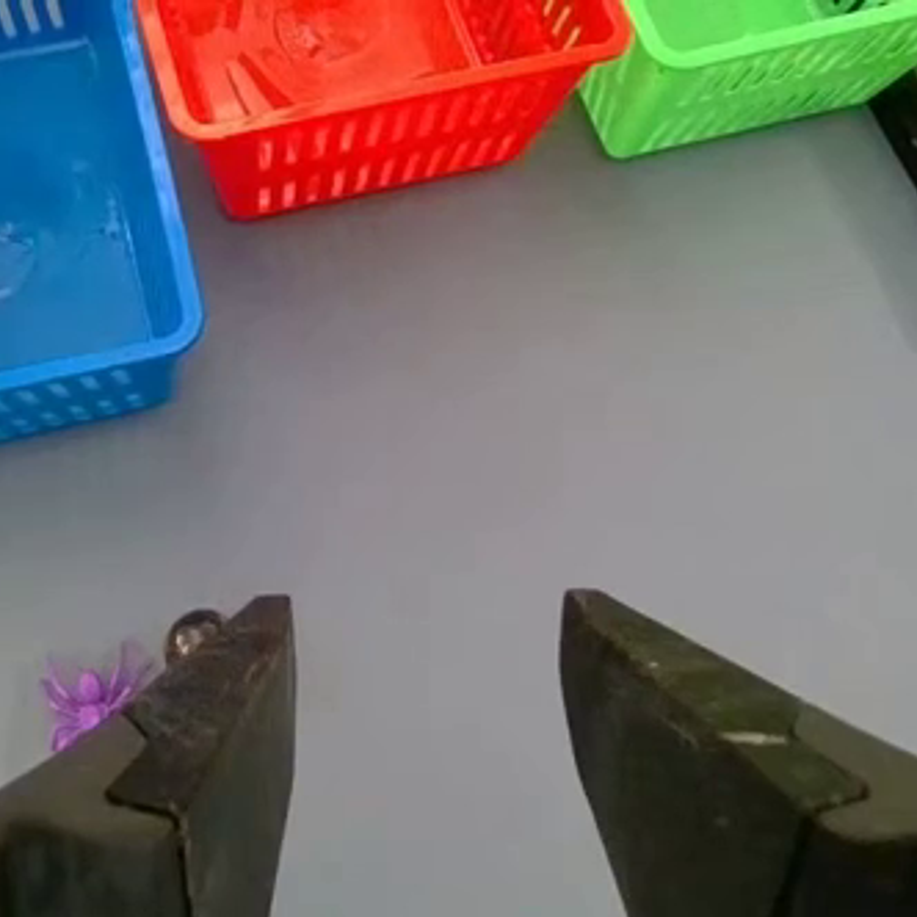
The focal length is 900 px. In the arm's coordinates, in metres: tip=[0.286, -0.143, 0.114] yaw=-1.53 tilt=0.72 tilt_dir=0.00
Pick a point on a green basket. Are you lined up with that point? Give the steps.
Green basket: pixel (733, 67)
Going straight down, the gripper lands at: (361, 744)
Offset right in the image ≈ 0.092 m
Offset up in the image ≈ 0.159 m
Image right, in the arm's axes = (cos(yaw), sin(yaw)) = (cos(-1.53), sin(-1.53)) = (0.041, -0.999)
Image up, in the arm's axes = (-sin(yaw), cos(yaw)) = (0.999, 0.041)
Move = offset right × image right + offset up × image up = 0.092 × (0.041, -0.999) + 0.159 × (0.999, 0.041) = (0.163, -0.085) m
New position = tip + move = (0.286, -0.143) + (0.163, -0.085) = (0.449, -0.228) m
Length of the move = √(0.163² + (-0.085)²) = 0.184 m
Lined up (within 0.02 m)? 0.184 ≥ 0.02, so no
